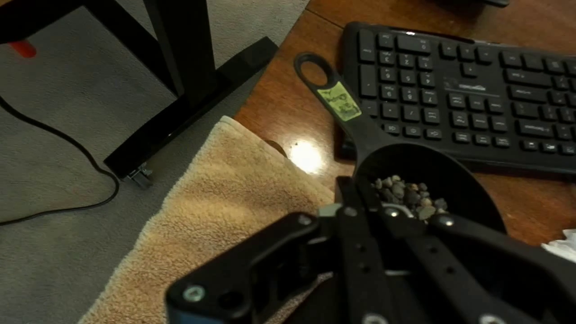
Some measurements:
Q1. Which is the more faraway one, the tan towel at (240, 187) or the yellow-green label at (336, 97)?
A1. tan towel

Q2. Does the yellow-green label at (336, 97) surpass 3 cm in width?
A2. No.

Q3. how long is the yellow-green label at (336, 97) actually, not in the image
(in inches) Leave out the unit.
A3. 0.8

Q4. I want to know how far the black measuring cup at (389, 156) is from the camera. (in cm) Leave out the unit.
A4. 18.2

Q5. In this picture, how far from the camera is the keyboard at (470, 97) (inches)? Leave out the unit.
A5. 11.9

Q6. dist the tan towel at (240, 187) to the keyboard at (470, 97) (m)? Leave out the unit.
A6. 0.222

